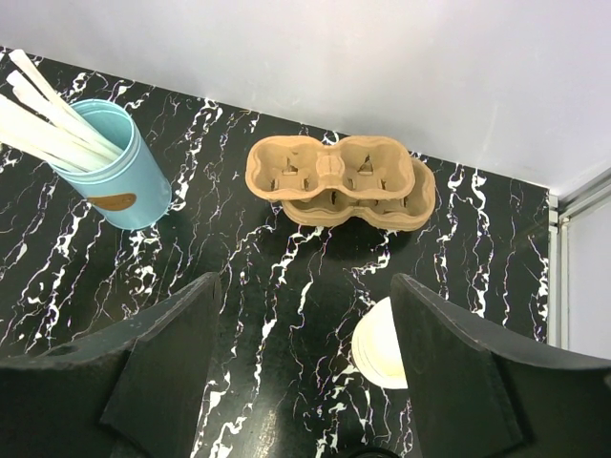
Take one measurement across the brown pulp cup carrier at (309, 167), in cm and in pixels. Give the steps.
True size ≈ 21.2 cm
Edges: (246, 168), (411, 167)
Apparent size = √((411 - 246)² + (168 - 167)²) = 165 px
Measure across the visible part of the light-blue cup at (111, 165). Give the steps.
True size ≈ 10.3 cm
Edges: (82, 196), (141, 135)
Apparent size = √((141 - 82)² + (196 - 135)²) = 85 px
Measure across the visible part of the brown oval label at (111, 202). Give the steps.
True size ≈ 5.2 cm
Edges: (93, 204), (135, 200)
Apparent size = √((135 - 93)² + (204 - 200)²) = 42 px
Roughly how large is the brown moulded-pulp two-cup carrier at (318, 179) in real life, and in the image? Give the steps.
True size ≈ 26.3 cm
Edges: (246, 175), (434, 186)
Apparent size = √((434 - 246)² + (186 - 175)²) = 188 px
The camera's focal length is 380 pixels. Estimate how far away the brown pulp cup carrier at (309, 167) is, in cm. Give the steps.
Depth = focal length × true size / apparent size = 380 × 21.2 / 165 = 48.8 cm
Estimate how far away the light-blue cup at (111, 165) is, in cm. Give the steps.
Depth = focal length × true size / apparent size = 380 × 10.3 / 85 = 46.0 cm
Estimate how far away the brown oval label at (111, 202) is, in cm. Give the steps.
Depth = focal length × true size / apparent size = 380 × 5.2 / 42 = 47.0 cm
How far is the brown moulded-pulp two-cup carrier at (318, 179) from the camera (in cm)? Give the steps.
Depth = focal length × true size / apparent size = 380 × 26.3 / 188 = 53.2 cm
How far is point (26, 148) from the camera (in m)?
0.390
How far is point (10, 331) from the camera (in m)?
0.488
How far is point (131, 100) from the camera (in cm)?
64.1
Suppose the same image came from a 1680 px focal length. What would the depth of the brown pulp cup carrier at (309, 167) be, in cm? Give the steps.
Depth = focal length × true size / apparent size = 1680 × 21.2 / 165 = 215.9 cm
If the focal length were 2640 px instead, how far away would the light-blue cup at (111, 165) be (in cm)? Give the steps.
Depth = focal length × true size / apparent size = 2640 × 10.3 / 85 = 319.9 cm
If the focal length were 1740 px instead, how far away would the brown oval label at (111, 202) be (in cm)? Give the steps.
Depth = focal length × true size / apparent size = 1740 × 5.2 / 42 = 215.4 cm
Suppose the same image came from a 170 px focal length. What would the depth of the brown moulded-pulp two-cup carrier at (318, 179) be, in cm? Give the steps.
Depth = focal length × true size / apparent size = 170 × 26.3 / 188 = 23.8 cm
